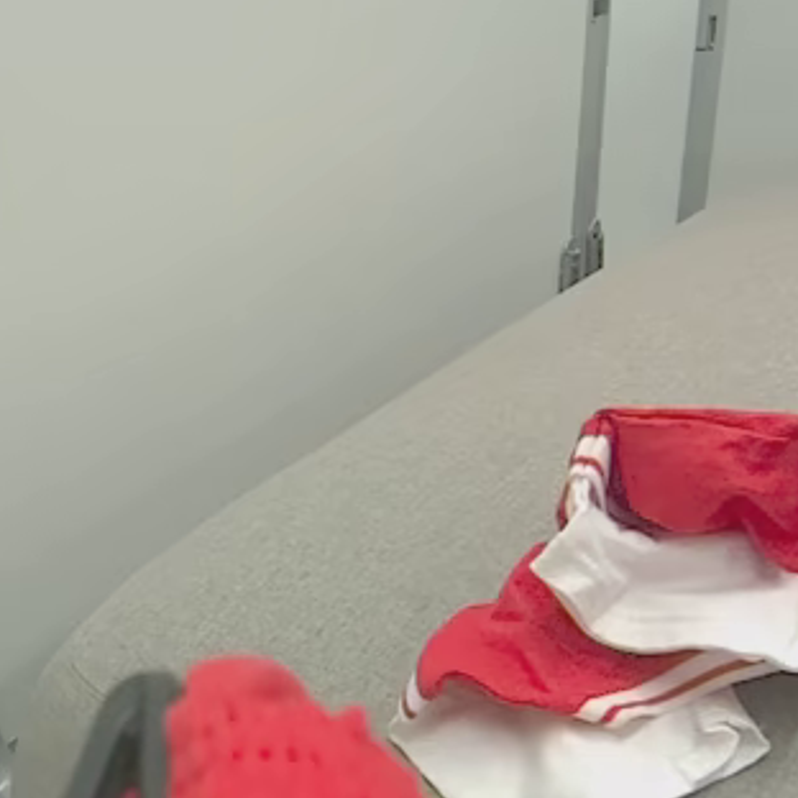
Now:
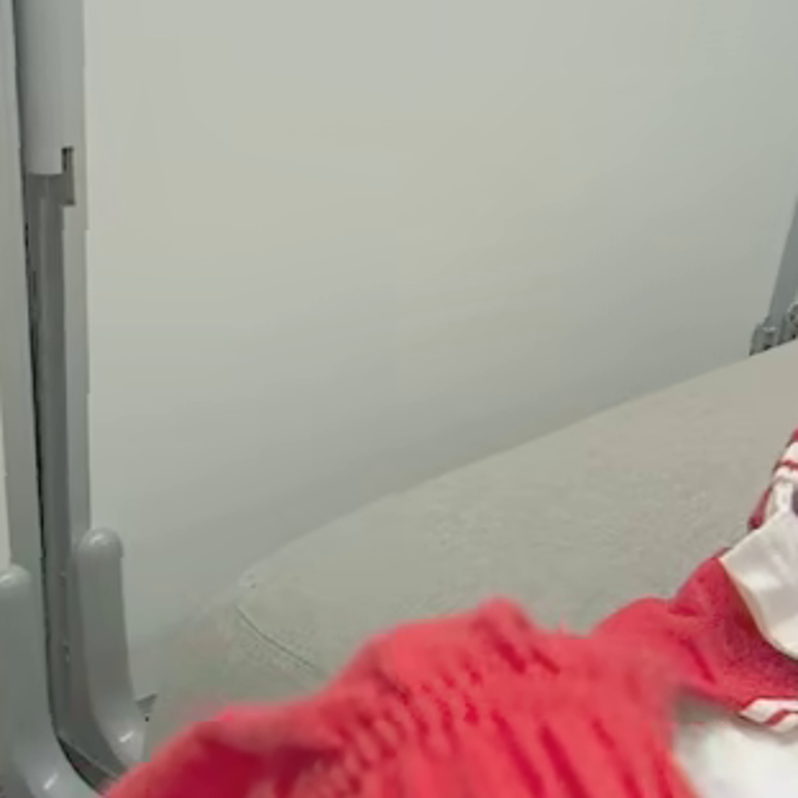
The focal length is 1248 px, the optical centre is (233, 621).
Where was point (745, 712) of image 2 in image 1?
[578, 714]
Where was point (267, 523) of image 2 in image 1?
[108, 541]
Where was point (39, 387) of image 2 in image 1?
out of view
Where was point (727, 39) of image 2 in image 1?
out of view
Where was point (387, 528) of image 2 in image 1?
[213, 557]
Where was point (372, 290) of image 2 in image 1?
[171, 290]
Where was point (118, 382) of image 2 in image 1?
out of view
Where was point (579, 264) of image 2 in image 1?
[377, 224]
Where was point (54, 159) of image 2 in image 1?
out of view
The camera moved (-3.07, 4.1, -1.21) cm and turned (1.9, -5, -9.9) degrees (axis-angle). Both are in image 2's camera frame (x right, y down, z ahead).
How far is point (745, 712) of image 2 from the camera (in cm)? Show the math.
Match in image 1: (578, 714)
Lens distortion: small
With the camera's turn undone = (578, 714) rotated by (-1.9, 5, 9.9) degrees = (674, 828)
Parallax in y = 828 − 712 = 116 px
Pixels from centre = 828 − 621 = 207 px
Depth = (focal length × move down − pixels from centre × move ahead) ÷ parallax = (1248 × 4.1 − 207 × (-1.21)) ÷ 116 = (5116.8 − (-250.47)) ÷ 116 = 5367.27 ÷ 116 = 46.3 cm
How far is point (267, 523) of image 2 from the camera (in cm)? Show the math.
Match in image 1: (108, 541)
Lens distortion: small
With the camera's turn undone = (108, 541) rotated by (-1.9, 5, 9.9) degrees = (229, 572)
Parallax in y = 572 − 523 = 49 px
Pixels from centre = 572 − 621 = -49 px
Depth = (focal length × move down − pixels from centre × move ahead) ÷ parallax = (1248 × 4.1 − (-49) × (-1.21)) ÷ 49 = (5116.8 − 59.29) ÷ 49 = 5057.51 ÷ 49 = 103.2 cm
